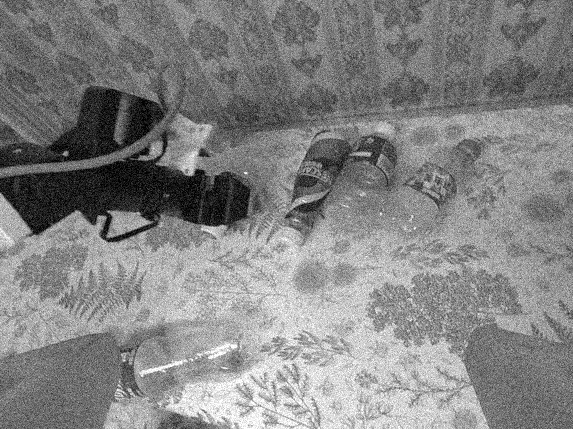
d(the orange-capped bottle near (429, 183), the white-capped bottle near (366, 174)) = 0.081 m
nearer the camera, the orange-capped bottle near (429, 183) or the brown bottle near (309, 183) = The orange-capped bottle
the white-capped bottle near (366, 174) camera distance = 0.447 m
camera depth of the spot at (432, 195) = 0.392 m
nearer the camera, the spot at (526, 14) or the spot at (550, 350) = The spot at (550, 350)
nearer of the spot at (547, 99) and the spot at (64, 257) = The spot at (547, 99)
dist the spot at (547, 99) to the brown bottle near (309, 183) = 0.367 m
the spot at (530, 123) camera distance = 0.470 m
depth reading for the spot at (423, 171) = 0.409 m
